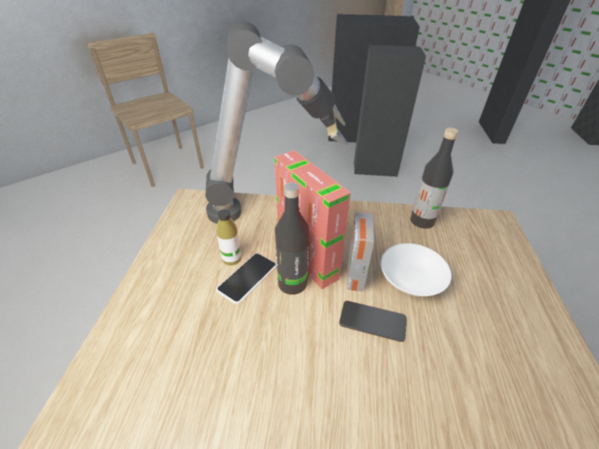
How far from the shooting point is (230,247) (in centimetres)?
87.6

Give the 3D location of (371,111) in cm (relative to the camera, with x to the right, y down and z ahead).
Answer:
(47.0, -73.3, 223.4)

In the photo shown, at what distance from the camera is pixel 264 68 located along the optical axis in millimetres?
749

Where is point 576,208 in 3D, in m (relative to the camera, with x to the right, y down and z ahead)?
(1.840, -0.107, 2.284)

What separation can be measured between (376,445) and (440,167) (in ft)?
2.171

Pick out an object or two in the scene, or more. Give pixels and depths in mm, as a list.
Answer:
- phone (374, 321): 787 mm
- bowl (415, 269): 909 mm
- bottle (434, 183): 930 mm

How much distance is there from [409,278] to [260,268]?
388 mm

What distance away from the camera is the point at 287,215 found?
2.327ft

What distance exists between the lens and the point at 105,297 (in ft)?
5.658

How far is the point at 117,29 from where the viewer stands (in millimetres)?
2356

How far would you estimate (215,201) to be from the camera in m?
0.989

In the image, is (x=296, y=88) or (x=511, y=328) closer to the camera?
(x=296, y=88)

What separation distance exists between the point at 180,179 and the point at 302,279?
194.6 cm

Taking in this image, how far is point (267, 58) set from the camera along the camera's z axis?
0.731 metres

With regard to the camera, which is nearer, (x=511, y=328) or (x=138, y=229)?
(x=511, y=328)

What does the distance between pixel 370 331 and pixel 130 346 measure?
1.727 feet

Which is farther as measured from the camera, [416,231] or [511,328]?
[416,231]

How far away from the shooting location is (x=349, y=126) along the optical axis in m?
2.829
